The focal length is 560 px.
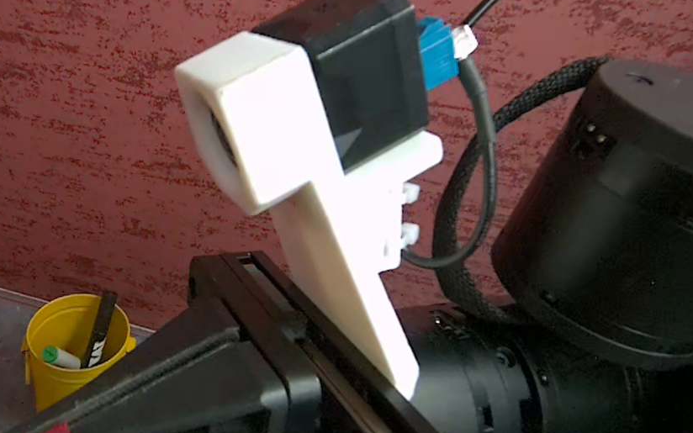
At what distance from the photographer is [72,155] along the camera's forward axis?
22.64 inches

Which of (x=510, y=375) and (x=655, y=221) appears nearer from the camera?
(x=655, y=221)

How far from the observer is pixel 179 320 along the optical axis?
0.524ft

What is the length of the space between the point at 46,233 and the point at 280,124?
62.6 cm

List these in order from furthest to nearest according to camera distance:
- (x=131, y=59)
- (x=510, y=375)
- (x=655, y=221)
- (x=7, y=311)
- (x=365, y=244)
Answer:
(x=7, y=311) > (x=131, y=59) > (x=510, y=375) > (x=655, y=221) > (x=365, y=244)

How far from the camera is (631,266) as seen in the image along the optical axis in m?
0.17

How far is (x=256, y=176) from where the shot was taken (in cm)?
11.7

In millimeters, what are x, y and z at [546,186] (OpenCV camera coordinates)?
(52, -8, 186)

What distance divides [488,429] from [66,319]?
448 mm

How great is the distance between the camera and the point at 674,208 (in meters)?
0.17

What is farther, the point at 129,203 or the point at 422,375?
the point at 129,203

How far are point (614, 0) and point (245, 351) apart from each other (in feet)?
1.48

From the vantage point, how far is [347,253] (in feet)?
0.44

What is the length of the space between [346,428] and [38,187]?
579 mm

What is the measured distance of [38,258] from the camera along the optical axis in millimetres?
654

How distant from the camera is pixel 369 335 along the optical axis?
147 millimetres

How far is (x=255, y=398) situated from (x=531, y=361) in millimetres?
93

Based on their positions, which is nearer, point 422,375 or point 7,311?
point 422,375

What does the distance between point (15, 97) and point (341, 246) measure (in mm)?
551

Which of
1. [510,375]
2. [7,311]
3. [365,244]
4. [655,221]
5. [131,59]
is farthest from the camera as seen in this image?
[7,311]

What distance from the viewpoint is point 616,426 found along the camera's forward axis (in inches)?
8.22

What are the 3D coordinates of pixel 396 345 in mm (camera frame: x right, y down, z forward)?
(10, 29, 147)

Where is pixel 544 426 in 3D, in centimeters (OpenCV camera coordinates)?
(5.3, 5.8, 19.0)
